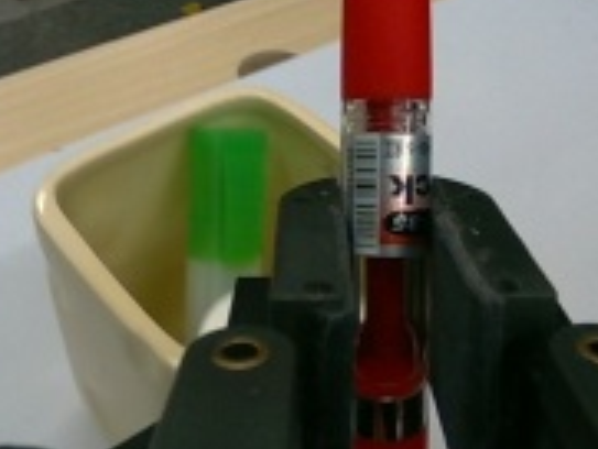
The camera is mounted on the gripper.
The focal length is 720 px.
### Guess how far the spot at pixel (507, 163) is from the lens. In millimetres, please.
roughly 381 millimetres

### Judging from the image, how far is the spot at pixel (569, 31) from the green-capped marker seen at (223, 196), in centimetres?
roughly 35.6 centimetres

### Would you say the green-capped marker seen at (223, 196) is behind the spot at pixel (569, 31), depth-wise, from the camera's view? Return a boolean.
false

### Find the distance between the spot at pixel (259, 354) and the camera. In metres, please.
roughly 0.074 metres

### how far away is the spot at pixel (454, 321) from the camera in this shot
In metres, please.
roughly 0.086 metres

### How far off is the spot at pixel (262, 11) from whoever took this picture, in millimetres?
roughly 504 millimetres

